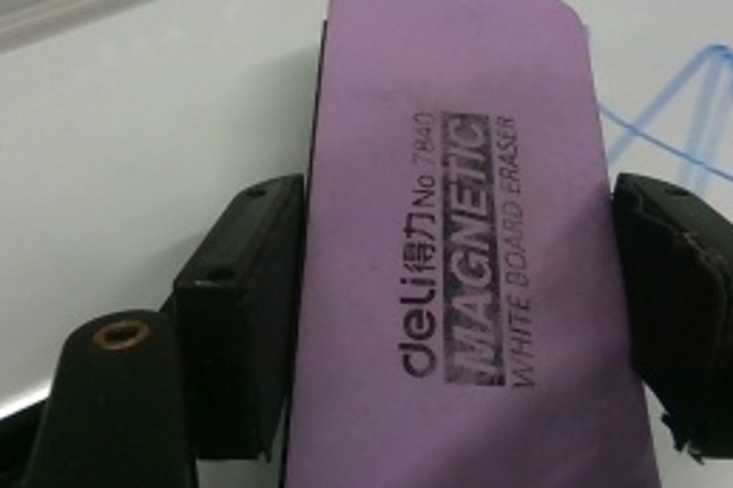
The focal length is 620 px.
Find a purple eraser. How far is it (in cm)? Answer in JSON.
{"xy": [470, 435], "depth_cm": 7.6}
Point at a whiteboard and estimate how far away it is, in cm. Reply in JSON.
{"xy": [18, 188], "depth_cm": 12.6}
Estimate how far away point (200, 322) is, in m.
0.069
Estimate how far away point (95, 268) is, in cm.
12.0
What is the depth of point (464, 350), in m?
0.081
